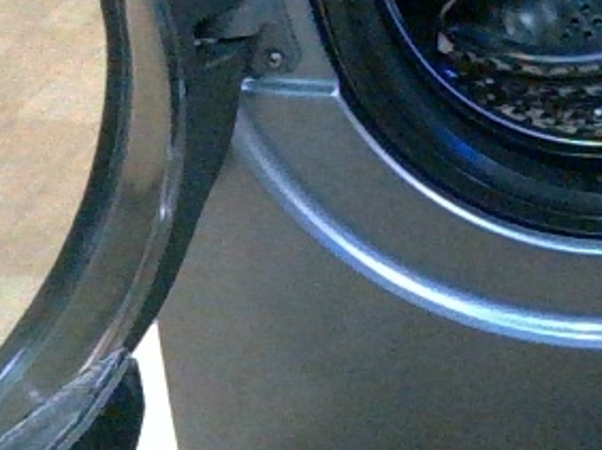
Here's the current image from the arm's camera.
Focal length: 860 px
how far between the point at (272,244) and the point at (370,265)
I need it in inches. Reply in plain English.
The 3D distance between the point at (272,244) and the point at (370,265) comes to 2.6 inches.

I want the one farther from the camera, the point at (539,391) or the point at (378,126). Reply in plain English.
Between the point at (378,126) and the point at (539,391), the one that lies farther from the camera is the point at (539,391).

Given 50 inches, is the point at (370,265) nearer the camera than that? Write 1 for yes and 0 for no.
1

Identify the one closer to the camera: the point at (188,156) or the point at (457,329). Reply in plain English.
Of the point at (457,329) and the point at (188,156), the one nearer the lens is the point at (188,156).

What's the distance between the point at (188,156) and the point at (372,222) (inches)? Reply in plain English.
Measured in 3D, the distance from the point at (188,156) to the point at (372,222) is 8.1 inches.

